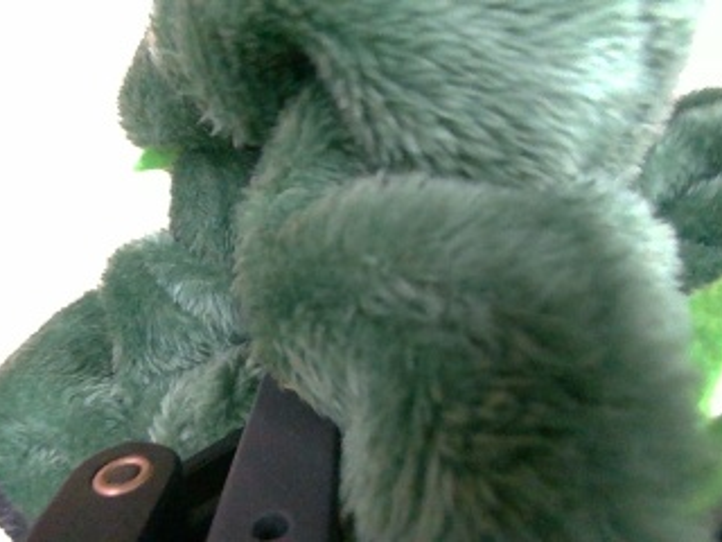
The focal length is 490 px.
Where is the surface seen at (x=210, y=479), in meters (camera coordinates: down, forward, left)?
(0.033, 0.077, 0.023)

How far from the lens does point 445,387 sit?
6.2 centimetres

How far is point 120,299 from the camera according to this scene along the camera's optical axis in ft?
0.366

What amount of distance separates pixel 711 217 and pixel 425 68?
0.259 feet

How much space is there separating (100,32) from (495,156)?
0.495ft

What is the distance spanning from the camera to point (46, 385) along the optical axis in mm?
112

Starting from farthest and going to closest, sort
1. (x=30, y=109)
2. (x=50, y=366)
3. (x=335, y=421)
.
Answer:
1. (x=30, y=109)
2. (x=50, y=366)
3. (x=335, y=421)

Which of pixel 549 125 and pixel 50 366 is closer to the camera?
pixel 549 125

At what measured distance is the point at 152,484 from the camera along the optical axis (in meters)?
0.067

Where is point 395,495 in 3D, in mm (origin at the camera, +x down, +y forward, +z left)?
(28, 61, -4)

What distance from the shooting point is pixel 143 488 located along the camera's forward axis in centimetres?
6.6

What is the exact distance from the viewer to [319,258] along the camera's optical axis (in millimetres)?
75

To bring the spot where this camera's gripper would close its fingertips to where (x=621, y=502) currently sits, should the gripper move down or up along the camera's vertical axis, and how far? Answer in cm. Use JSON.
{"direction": "down", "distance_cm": 1.9}

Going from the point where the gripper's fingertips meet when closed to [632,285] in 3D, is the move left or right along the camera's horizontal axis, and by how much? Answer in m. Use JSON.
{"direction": "right", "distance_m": 0.020}

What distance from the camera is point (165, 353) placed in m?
0.111

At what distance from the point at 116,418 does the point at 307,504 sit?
0.072 metres

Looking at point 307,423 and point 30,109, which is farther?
point 30,109

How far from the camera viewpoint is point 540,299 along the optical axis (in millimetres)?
62

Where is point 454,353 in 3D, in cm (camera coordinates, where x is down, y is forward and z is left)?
(1.1, 6.3, -1.2)

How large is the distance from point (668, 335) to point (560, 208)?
21 mm

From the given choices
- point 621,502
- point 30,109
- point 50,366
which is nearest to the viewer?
point 621,502

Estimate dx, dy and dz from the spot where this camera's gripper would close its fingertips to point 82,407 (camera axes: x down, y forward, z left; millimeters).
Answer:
(25, 2, 79)

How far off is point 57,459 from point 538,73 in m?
0.121

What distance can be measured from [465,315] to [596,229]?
2.1cm

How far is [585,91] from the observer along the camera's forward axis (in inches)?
2.81

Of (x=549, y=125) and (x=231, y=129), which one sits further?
(x=231, y=129)

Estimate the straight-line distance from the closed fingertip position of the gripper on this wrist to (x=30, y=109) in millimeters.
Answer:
145
